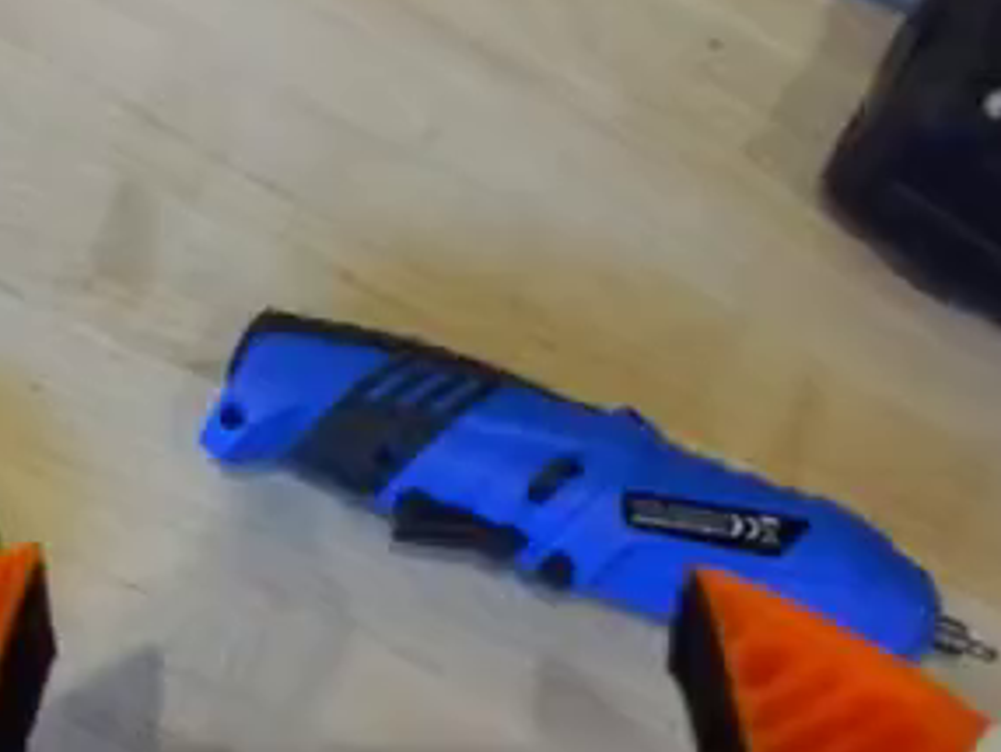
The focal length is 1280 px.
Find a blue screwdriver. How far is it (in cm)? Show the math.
Location: (572, 498)
Edge pixels: (225, 380), (943, 619)
Apparent span = √((943 − 225)² + (619 − 380)²) = 757 px
Actual span ≈ 20.1 cm
Distance from the camera = focal length × actual span / apparent span = 1280 × 20.1 / 757 = 34.0 cm
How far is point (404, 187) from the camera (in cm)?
38.6
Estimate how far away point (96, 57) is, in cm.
37.8
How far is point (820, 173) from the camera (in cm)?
41.4
